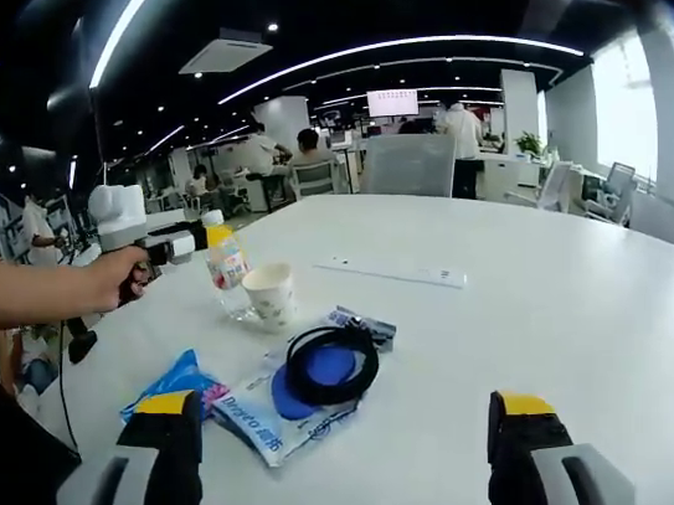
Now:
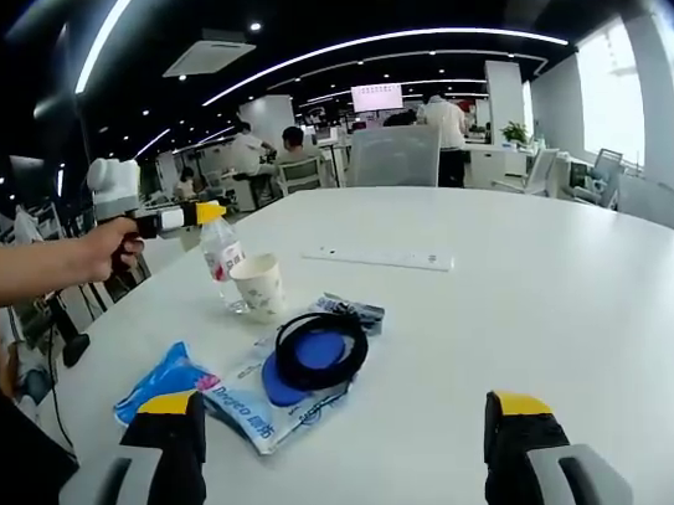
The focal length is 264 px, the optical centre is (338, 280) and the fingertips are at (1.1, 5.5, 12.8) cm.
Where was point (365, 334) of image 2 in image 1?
[377, 350]
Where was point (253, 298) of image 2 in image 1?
[265, 308]
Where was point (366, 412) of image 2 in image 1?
[376, 428]
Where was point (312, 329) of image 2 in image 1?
[323, 343]
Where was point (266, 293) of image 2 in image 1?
[278, 304]
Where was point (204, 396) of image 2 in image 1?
[213, 406]
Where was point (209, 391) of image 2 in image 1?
[218, 401]
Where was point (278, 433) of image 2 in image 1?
[287, 447]
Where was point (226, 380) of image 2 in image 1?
[235, 390]
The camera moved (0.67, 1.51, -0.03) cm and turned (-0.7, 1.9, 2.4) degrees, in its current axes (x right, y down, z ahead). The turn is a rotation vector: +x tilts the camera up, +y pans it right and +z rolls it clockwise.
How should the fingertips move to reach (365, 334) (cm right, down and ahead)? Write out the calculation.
In image 1: (377, 350)
Lens distortion: too large to triangulate
Depth by eye: about 31.6 cm
Right of the camera: about 3.3 cm
Down from the camera: about 6.6 cm
From the fingertips = (right, down, depth) - fingertips = (3.3, 6.6, 31.6) - (1.1, 5.5, 12.8) = (2.2, 1.1, 18.8) cm
Between the fingers? no
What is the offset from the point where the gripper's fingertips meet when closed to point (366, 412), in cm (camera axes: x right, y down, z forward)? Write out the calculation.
In image 1: (376, 428)
Lens distortion: too large to triangulate
Depth by eye: about 23.0 cm
Right of the camera: about 2.7 cm
Down from the camera: about 12.7 cm
From the fingertips = (right, down, depth) - fingertips = (2.7, 12.7, 23.0) - (1.1, 5.5, 12.8) = (1.6, 7.2, 10.2) cm
Between the fingers? no
